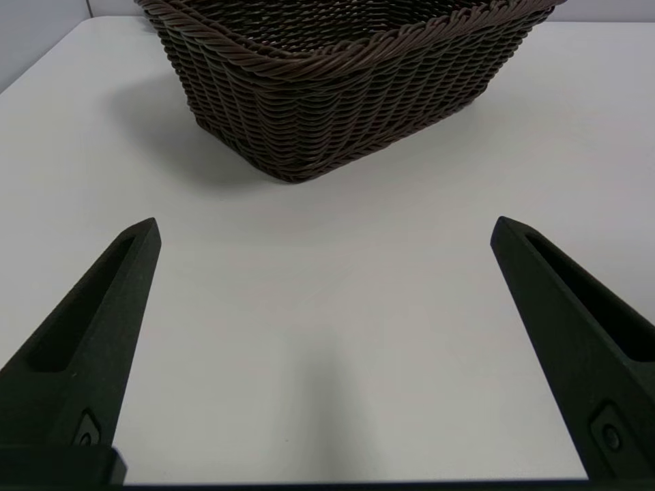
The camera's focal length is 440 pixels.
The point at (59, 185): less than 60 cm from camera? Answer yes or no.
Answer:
yes
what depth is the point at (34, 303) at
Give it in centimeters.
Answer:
22.5 cm
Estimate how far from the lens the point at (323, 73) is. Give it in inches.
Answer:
8.6 in
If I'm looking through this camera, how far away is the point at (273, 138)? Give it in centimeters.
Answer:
27.4 cm
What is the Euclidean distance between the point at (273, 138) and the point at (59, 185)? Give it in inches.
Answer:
6.5 in
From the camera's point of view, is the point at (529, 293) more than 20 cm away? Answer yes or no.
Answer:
no
